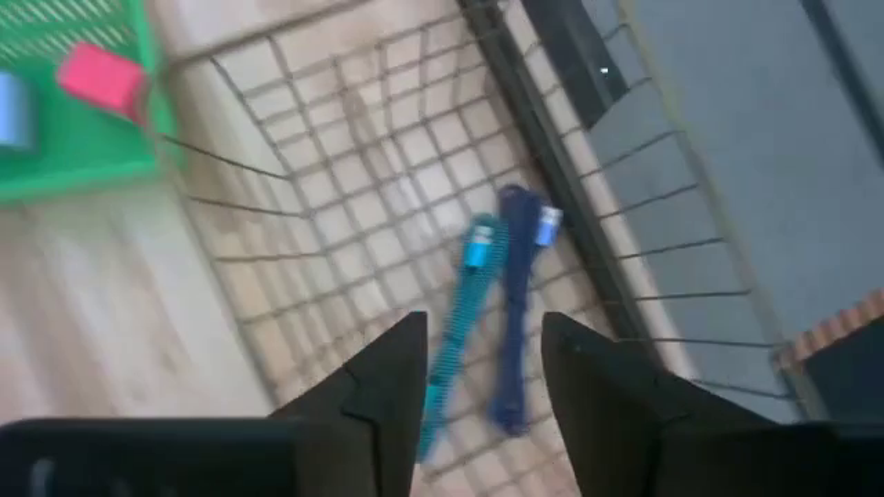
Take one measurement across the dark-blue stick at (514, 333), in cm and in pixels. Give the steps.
Physical size ~ 17.4 cm
Edge pixels: (510, 435), (521, 187)
Apparent size = sqrt((521 - 510)**2 + (435 - 187)**2) = 248 px
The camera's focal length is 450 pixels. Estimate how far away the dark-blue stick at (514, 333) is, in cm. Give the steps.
Distance from the camera = focal length * physical size / apparent size = 450 * 17.4 / 248 = 31.6 cm
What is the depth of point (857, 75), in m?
1.359
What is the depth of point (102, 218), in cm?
29.0
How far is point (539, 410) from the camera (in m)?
0.319
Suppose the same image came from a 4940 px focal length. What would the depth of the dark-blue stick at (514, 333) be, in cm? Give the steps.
Distance from the camera = focal length * physical size / apparent size = 4940 * 17.4 / 248 = 346.6 cm
